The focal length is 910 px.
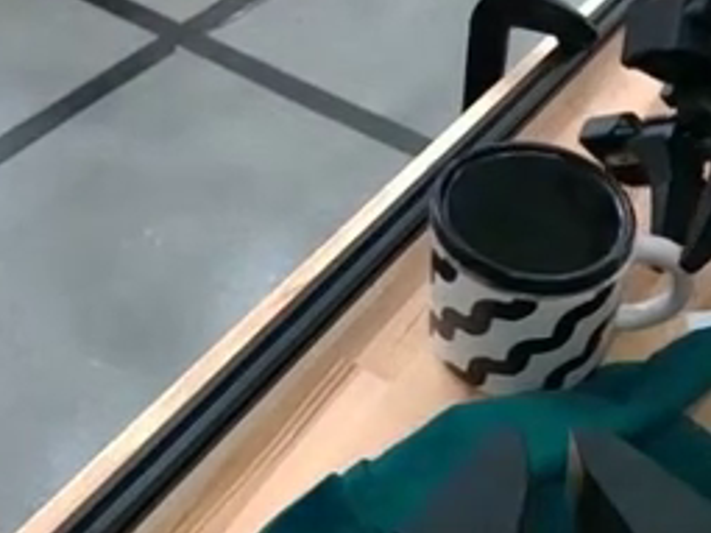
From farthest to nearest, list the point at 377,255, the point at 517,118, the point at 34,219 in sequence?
1. the point at 34,219
2. the point at 517,118
3. the point at 377,255

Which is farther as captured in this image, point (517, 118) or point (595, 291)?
point (517, 118)

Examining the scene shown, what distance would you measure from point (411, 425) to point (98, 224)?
1483 millimetres

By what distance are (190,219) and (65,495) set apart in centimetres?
143.3

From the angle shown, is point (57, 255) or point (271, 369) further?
point (57, 255)

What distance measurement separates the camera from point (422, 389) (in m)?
0.48

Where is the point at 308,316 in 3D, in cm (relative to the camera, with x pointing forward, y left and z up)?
(51.4, 2.5, -2.9)

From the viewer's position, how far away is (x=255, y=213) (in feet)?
6.07

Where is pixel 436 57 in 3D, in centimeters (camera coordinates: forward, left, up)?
(220.2, -20.2, 50.3)

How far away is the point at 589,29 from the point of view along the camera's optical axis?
66.8cm

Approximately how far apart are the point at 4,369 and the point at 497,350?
1346 mm

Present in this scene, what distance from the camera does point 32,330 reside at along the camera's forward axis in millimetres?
1674

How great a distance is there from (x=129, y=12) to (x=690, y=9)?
213.4 cm

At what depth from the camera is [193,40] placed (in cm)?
227.2

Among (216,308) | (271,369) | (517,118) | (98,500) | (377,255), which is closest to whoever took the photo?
(98,500)

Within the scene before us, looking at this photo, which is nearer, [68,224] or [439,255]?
[439,255]

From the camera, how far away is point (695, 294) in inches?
20.51

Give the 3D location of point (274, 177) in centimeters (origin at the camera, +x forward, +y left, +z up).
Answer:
(192.0, 15.9, 18.2)

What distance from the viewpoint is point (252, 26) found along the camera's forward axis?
231.4cm

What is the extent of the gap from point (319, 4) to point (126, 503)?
6.844ft

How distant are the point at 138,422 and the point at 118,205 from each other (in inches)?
57.90

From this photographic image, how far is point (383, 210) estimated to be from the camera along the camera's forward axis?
1.858 ft

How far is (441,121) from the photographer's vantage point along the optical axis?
79.89 inches
